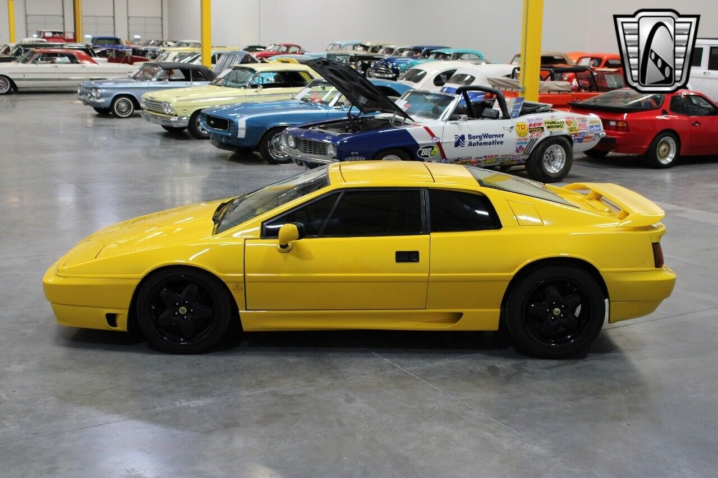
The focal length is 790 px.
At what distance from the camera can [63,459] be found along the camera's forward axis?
385cm

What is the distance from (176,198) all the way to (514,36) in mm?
21653

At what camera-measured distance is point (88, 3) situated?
5378 centimetres

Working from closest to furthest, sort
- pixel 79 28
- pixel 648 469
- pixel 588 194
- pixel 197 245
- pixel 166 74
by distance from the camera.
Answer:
pixel 648 469, pixel 197 245, pixel 588 194, pixel 166 74, pixel 79 28

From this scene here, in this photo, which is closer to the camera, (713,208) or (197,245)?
(197,245)

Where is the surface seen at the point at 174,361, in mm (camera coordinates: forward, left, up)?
(5055, 1177, -781)

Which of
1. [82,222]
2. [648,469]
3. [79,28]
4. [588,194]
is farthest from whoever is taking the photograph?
[79,28]

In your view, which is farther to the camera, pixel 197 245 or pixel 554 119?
pixel 554 119

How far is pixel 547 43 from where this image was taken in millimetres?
27953

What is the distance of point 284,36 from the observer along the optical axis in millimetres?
41312

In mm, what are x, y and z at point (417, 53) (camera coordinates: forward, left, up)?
(28906, -2141, 6782)

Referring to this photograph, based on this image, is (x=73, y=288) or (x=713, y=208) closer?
(x=73, y=288)

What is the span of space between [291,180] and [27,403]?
247cm

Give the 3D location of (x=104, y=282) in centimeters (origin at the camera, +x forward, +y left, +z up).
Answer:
(504, 162, -27)

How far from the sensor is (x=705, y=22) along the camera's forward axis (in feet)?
77.0

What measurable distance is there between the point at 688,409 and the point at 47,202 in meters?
8.15

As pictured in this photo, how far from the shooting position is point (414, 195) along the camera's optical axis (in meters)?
5.19

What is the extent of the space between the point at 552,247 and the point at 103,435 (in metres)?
2.89

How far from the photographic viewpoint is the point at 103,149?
48.5 ft

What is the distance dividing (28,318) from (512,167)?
30.6 feet

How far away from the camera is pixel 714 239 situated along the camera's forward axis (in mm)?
8500

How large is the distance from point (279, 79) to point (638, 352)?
12212 mm

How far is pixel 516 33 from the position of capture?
2903cm
